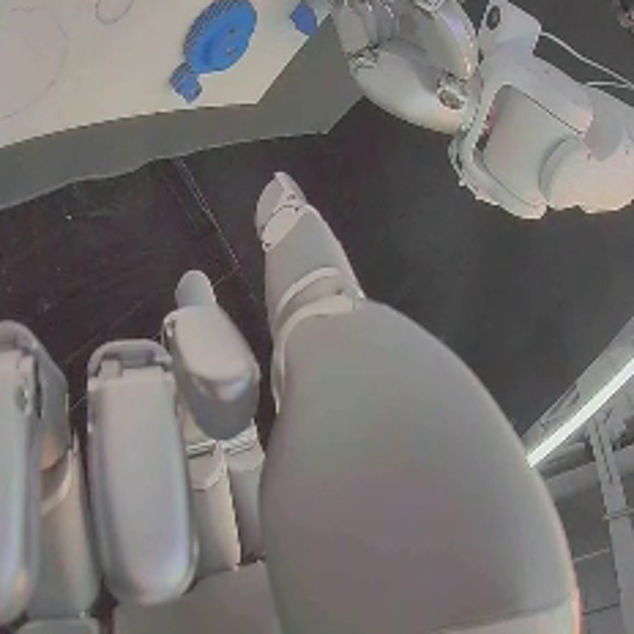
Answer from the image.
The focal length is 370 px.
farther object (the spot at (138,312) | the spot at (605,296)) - The spot at (605,296).
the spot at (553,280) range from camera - 106.6 cm.
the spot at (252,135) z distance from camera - 52.0 cm.
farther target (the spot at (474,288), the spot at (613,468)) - The spot at (613,468).
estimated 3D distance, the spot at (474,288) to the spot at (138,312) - 92.4 cm.
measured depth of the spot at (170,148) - 37.1 cm.
